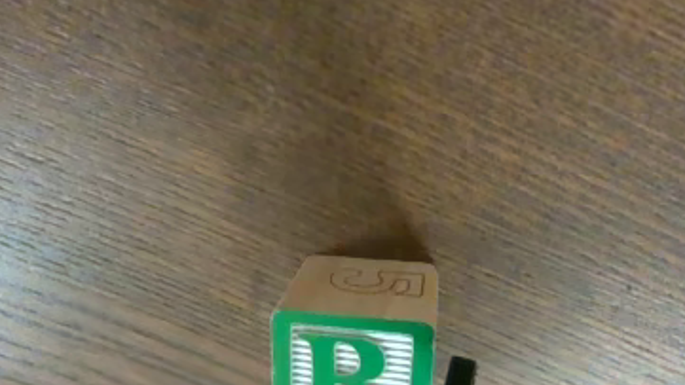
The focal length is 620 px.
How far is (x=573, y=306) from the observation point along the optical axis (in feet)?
0.443

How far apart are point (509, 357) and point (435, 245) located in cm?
3.2

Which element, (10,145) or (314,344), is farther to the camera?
(10,145)

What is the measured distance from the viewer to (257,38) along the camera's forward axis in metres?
0.131

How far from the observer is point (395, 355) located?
109mm

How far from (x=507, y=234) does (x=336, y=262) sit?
38mm

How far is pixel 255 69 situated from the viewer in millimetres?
133

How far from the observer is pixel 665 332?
13.3cm

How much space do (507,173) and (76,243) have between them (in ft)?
0.339

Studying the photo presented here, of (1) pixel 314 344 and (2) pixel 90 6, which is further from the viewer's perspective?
(2) pixel 90 6

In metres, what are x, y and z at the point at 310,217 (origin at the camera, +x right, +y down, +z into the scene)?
(-0.007, 0.006, 0.139)

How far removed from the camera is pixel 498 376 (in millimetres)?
142

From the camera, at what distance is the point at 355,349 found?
110mm

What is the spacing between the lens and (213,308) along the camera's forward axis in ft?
0.490

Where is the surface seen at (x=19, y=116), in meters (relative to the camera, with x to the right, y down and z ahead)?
(-0.076, -0.018, 0.144)

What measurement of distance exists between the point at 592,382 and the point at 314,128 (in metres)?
0.085

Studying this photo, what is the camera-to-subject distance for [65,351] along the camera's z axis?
160mm

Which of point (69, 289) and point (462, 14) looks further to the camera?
point (69, 289)

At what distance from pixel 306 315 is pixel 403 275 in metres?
0.027

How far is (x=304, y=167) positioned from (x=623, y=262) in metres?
0.071

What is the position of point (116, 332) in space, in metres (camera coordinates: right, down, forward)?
(-0.058, 0.036, 0.155)
